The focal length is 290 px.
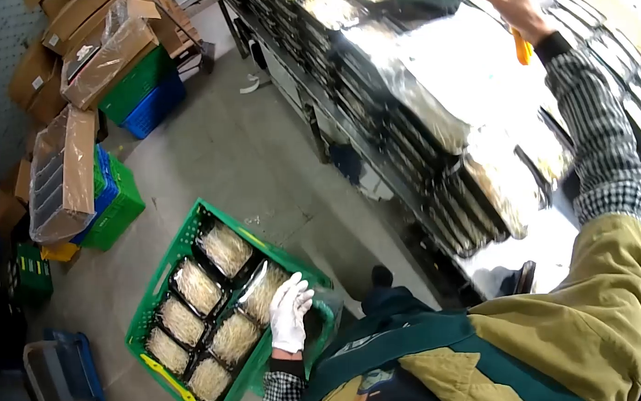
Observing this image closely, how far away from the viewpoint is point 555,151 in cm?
40.0

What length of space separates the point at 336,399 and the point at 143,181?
7.126 feet

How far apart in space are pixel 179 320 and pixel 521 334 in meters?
0.901

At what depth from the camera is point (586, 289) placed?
6.43 inches

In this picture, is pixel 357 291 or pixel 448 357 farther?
pixel 357 291

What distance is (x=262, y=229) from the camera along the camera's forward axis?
5.279ft

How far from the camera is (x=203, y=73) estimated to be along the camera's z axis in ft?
6.595

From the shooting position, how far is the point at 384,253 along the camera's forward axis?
56.40 inches

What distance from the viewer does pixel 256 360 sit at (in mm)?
688

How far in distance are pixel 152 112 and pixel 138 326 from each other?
161.5cm

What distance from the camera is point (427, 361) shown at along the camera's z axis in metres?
0.222

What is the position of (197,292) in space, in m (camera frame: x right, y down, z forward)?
(-0.389, 0.284, 0.797)

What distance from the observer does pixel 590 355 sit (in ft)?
0.361

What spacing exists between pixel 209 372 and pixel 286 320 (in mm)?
527

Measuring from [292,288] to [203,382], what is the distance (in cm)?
57.1

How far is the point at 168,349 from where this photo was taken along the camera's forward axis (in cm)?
75.0

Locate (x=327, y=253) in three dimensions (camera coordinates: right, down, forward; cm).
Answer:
(3.2, 28.2, 150.7)

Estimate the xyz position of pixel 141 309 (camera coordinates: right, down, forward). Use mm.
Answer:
(-593, 354, 742)

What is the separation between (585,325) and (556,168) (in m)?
0.386
